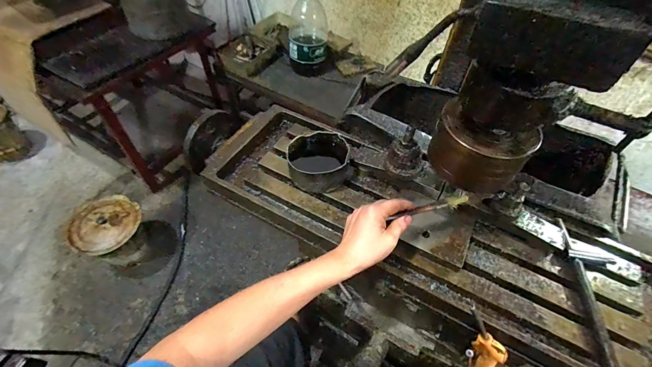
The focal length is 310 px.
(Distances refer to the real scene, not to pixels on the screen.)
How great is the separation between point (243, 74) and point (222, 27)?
680mm

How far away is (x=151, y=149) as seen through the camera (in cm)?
187.6

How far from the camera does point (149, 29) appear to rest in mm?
1269

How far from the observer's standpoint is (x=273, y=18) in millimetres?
1763

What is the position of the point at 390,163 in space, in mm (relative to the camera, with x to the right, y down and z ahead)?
(110, -33, 531)

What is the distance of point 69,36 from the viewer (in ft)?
3.979

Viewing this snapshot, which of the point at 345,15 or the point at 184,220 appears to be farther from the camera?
the point at 345,15

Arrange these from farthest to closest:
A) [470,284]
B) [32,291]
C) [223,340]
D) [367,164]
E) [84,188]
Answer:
1. [84,188]
2. [32,291]
3. [367,164]
4. [470,284]
5. [223,340]

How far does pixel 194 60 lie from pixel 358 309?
2485 millimetres

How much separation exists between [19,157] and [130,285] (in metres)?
1.121

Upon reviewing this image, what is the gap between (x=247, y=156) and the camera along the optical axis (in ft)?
2.132

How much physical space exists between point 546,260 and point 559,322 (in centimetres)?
9.9

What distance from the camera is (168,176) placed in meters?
1.711

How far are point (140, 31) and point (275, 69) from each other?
619 mm

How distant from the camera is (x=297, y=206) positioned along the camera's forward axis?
0.564 meters

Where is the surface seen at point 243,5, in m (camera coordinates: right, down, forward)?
(-0.519, -1.122, 1.988)

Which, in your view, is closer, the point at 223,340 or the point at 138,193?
the point at 223,340

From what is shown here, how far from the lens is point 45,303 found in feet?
4.100

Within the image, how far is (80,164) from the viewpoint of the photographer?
5.505 feet

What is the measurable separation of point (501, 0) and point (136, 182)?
1843 millimetres

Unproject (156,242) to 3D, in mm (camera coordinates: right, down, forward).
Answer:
(-794, 275, 1469)

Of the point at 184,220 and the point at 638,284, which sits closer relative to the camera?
the point at 638,284

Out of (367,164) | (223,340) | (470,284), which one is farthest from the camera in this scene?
(367,164)
